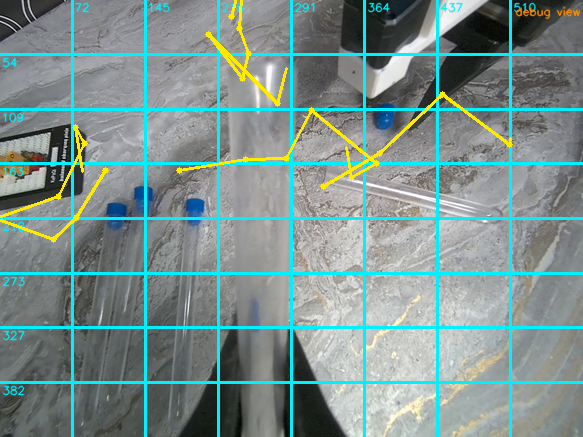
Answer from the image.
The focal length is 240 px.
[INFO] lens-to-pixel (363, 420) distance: 18.6 centimetres
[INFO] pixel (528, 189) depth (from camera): 24.3 centimetres
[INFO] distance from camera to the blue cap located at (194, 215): 21.2 centimetres
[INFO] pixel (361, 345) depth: 20.0 centimetres
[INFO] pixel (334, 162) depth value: 24.3 centimetres
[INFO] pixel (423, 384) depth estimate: 19.5 centimetres
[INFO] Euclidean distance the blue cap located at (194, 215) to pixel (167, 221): 3.2 centimetres
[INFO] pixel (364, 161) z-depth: 24.4 centimetres
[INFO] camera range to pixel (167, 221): 21.9 centimetres
